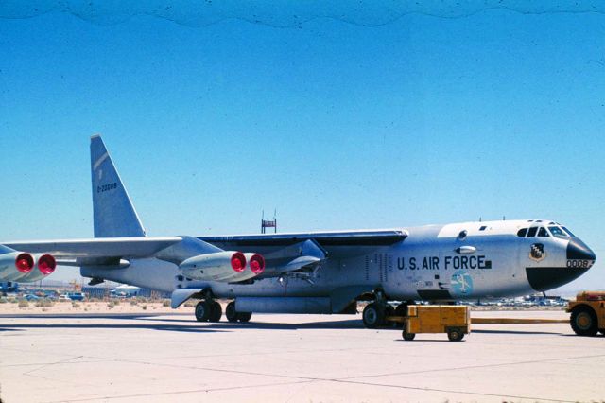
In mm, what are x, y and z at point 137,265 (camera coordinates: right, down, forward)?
(-7176, 2776, 31703)

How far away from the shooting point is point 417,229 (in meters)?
26.2

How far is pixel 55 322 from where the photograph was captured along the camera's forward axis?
29641mm

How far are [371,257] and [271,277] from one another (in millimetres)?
3958

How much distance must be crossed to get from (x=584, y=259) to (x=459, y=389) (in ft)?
47.5

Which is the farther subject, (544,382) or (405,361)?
(405,361)

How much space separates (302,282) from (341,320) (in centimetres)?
637

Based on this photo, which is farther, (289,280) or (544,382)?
(289,280)

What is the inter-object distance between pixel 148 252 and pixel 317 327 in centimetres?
690

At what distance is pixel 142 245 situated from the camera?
88.9 ft

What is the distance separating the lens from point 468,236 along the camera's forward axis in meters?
24.2

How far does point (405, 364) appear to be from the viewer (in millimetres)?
12648

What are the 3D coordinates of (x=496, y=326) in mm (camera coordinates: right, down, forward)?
(7314, 4716, 27438)

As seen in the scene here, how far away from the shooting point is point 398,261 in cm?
2570

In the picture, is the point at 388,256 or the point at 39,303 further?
the point at 39,303

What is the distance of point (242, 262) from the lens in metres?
23.4

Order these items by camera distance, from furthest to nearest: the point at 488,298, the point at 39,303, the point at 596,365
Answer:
the point at 39,303, the point at 488,298, the point at 596,365

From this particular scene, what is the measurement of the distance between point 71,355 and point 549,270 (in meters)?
14.8

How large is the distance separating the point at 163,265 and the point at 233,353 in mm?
17169

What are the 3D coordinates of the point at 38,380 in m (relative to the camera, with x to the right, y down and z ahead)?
(-3.68, 2.50, 10.16)

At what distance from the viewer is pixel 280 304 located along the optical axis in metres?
28.0

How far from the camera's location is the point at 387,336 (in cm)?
2078

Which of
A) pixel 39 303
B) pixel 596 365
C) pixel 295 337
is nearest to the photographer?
pixel 596 365
